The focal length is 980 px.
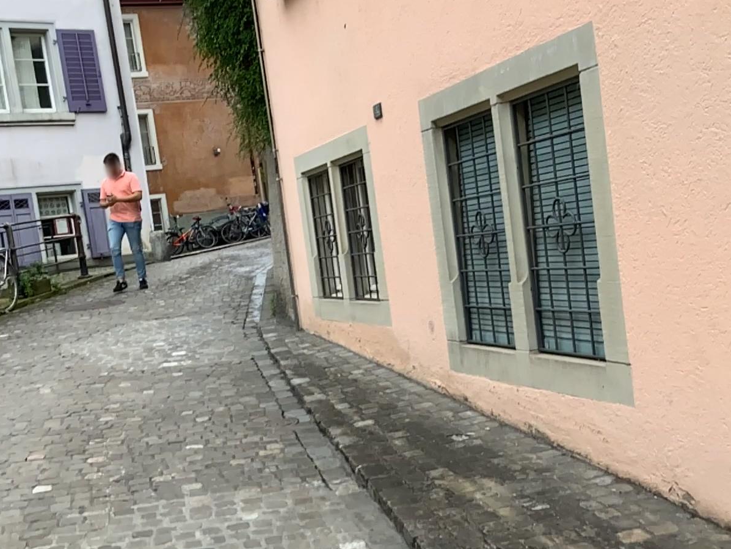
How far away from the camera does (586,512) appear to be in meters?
3.51

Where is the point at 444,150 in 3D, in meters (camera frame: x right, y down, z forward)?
(0.40, -0.63, 5.01)

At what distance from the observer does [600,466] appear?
155 inches

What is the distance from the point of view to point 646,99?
330cm

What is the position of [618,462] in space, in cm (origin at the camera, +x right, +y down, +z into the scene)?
(97, 72, 377)

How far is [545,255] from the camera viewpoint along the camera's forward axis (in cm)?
418

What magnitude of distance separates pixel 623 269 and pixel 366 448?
1688mm

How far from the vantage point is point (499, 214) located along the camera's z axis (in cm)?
451

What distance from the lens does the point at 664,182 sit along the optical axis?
3263 millimetres

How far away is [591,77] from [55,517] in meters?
2.84

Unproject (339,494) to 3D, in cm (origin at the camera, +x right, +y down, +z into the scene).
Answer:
(-11, 95, 421)

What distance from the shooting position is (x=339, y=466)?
15.0ft

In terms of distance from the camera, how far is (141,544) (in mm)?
3766

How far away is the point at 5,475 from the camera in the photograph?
4796mm
